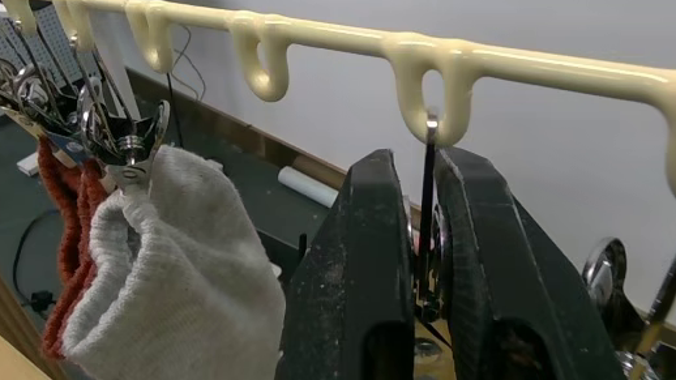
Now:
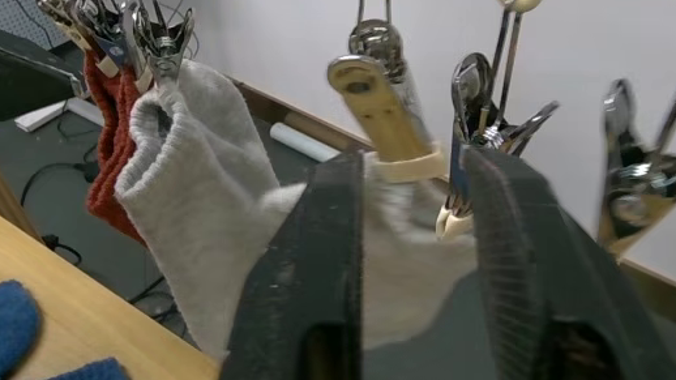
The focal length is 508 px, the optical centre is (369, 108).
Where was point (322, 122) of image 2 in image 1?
[333, 167]
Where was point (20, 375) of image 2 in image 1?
out of view
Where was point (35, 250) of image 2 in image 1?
[1, 350]
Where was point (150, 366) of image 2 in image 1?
out of view
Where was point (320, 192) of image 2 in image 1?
on the gripper
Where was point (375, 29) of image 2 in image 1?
moved
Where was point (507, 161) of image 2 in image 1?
on the gripper
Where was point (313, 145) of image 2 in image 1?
[323, 192]
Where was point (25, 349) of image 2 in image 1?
out of view
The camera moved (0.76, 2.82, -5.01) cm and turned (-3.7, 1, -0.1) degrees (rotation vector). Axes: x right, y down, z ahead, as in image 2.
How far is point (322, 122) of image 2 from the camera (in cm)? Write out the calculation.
Match in image 1: (333, 167)
Lens distortion: small
With the camera's turn undone = (333, 167) rotated by (3.7, -1, 0.1) degrees = (324, 134)
Parallax in y = 134 - 122 = 12 px
Pixels from centre = 134 - 108 = 26 px
Depth = (focal length * move down - pixels from centre * move ahead) / parallax = (508 * 2.82 - 26 * (-5.01)) / 12 = (1432.56 - (-130.26)) / 12 = 1562.82 / 12 = 130.2 cm
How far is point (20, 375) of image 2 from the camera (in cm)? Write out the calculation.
Match in image 1: out of view, so can't triangulate
Estimated depth: about 30.9 cm
